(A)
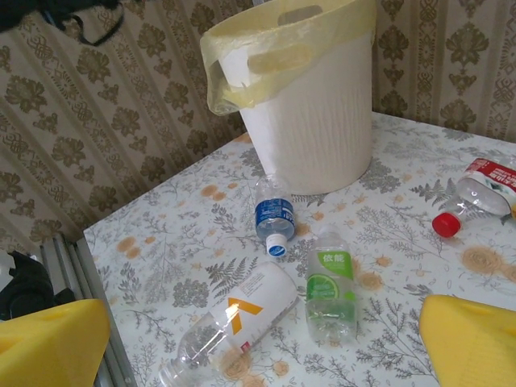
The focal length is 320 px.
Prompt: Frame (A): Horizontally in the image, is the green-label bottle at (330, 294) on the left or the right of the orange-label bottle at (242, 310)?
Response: right

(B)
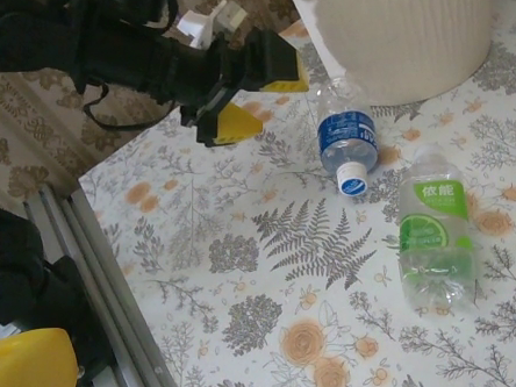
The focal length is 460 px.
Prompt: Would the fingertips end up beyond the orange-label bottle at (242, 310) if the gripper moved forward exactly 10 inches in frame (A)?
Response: Yes

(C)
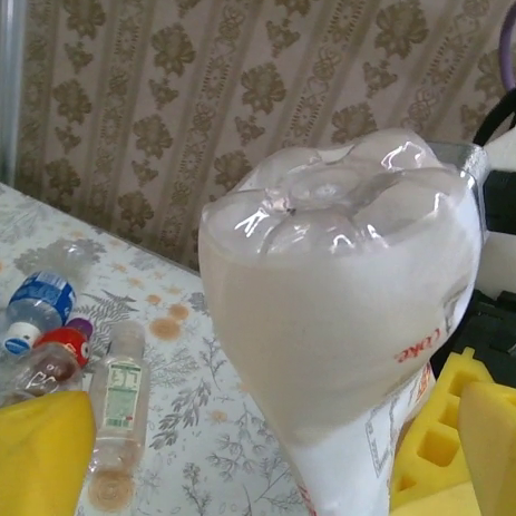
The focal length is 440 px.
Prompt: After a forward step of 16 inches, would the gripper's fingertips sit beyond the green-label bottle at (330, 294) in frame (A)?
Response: Yes

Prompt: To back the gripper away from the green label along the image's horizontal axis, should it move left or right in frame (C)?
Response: right

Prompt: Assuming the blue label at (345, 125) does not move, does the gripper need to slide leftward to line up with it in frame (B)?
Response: No

